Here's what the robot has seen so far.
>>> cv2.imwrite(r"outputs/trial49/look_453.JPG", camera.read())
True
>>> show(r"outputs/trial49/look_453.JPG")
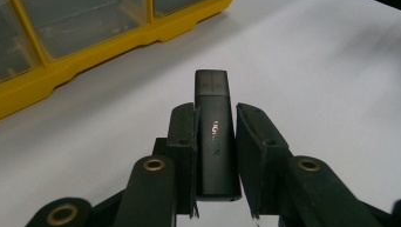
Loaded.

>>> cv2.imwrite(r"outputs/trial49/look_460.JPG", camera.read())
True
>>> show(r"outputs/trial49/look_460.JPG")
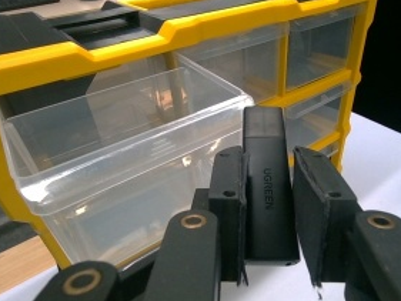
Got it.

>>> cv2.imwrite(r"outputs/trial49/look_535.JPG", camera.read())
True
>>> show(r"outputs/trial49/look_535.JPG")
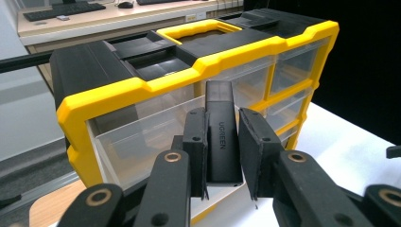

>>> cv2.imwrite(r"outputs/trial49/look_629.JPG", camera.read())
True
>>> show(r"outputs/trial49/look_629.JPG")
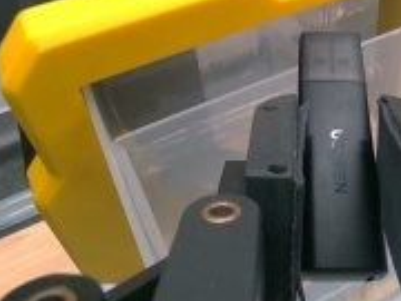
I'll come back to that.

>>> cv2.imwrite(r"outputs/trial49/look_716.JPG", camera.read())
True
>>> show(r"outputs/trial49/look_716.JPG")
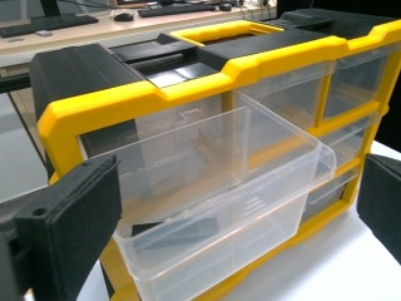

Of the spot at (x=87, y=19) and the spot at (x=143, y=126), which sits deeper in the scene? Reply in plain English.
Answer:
Of the spot at (x=87, y=19) and the spot at (x=143, y=126), the one with the larger depth is the spot at (x=87, y=19).
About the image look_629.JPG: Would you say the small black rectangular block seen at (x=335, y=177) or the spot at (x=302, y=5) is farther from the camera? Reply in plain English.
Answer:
Of the small black rectangular block seen at (x=335, y=177) and the spot at (x=302, y=5), the one sitting further away is the spot at (x=302, y=5).
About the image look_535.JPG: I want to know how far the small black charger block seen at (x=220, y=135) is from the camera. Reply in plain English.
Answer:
The small black charger block seen at (x=220, y=135) sits 0.101 m from the camera.
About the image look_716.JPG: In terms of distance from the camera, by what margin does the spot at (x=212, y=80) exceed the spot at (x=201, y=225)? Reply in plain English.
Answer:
With the spot at (x=201, y=225) set to zero depth, the spot at (x=212, y=80) sits at 0.083 m.
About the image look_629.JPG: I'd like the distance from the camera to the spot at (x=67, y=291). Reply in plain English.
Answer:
From where the picture was taken, the spot at (x=67, y=291) is about 0.066 m away.
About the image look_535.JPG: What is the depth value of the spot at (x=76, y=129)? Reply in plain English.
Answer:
The image puts the spot at (x=76, y=129) at a depth of 0.164 m.
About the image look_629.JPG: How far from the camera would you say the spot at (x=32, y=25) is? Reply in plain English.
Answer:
The spot at (x=32, y=25) appears at a camera distance of 0.124 m.
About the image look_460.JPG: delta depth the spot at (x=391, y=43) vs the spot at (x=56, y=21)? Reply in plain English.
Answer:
Along the optical axis, the spot at (x=391, y=43) is offset behind the spot at (x=56, y=21) by 0.820 m.
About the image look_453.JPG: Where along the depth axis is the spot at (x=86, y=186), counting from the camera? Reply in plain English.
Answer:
The camera is separated from the spot at (x=86, y=186) by 0.187 m.
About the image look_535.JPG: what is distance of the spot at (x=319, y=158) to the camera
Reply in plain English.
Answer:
The estimated depth of the spot at (x=319, y=158) from the camera is 0.499 m.
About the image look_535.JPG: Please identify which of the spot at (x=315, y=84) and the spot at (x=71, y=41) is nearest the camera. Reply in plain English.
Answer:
Comparing how far the spot at (x=315, y=84) and the spot at (x=71, y=41) are from the camera, the nearer is the spot at (x=315, y=84).
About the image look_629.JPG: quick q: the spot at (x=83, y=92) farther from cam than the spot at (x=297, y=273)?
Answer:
yes
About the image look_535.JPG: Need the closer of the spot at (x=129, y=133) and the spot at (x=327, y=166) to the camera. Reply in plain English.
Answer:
Between the spot at (x=129, y=133) and the spot at (x=327, y=166), the one closer to the camera is the spot at (x=129, y=133).
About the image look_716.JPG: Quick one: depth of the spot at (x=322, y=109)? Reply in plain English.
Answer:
The depth of the spot at (x=322, y=109) is 0.296 m.
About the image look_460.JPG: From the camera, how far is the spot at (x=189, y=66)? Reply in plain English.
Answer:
Along the camera's viewing axis, the spot at (x=189, y=66) is 0.220 m out.
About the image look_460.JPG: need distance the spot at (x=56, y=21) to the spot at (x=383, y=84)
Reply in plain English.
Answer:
The segment joining the spot at (x=56, y=21) and the spot at (x=383, y=84) has a length of 1.235 m.
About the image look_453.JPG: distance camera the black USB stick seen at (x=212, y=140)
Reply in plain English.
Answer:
The depth of the black USB stick seen at (x=212, y=140) is 0.090 m.
